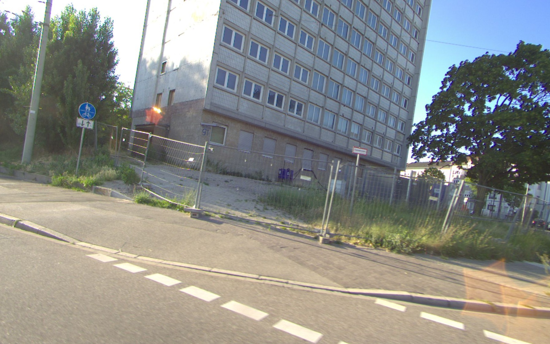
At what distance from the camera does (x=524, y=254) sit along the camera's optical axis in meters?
10.3

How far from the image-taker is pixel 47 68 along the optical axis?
16.9 m

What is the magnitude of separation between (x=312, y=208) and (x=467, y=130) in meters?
17.2

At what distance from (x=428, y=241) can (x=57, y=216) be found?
30.3 ft

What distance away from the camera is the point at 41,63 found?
1528 cm

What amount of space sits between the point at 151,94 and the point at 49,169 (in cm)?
1599

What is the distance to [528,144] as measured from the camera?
1746 cm

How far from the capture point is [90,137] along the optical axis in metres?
18.2

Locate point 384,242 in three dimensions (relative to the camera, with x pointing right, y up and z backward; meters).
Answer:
(2.90, -1.79, -8.24)

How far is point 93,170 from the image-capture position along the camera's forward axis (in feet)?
40.9

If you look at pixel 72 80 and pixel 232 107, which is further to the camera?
pixel 232 107

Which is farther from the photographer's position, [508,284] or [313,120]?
[313,120]

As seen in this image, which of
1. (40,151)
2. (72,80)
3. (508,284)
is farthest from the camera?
(40,151)

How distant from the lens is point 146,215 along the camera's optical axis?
793 cm

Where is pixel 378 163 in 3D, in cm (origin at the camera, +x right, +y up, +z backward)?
(1127, 86, -3410)

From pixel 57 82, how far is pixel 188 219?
13491 millimetres

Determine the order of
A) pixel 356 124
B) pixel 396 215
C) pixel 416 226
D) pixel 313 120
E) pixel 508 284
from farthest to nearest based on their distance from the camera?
pixel 356 124, pixel 313 120, pixel 396 215, pixel 416 226, pixel 508 284

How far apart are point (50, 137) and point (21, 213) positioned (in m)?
11.7

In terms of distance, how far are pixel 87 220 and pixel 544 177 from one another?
2286 cm

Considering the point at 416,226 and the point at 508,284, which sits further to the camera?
the point at 416,226

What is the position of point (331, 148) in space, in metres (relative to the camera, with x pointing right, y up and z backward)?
(5.09, 2.04, -28.41)

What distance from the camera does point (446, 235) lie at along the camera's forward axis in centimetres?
844

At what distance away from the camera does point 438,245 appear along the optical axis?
848cm
